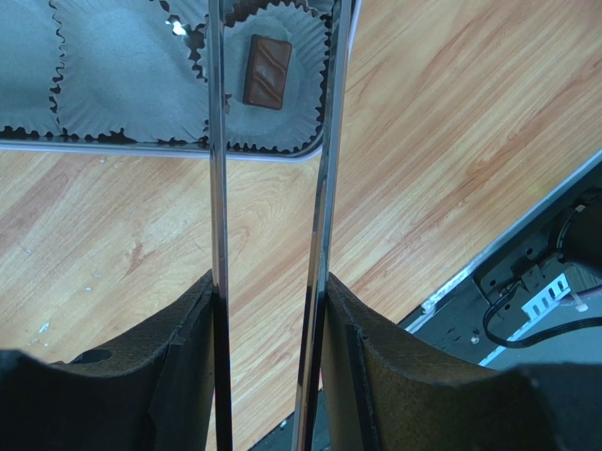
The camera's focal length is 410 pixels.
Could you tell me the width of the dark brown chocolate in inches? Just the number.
0.8
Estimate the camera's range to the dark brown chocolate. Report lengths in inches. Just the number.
8.0
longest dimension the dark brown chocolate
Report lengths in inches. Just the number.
1.3
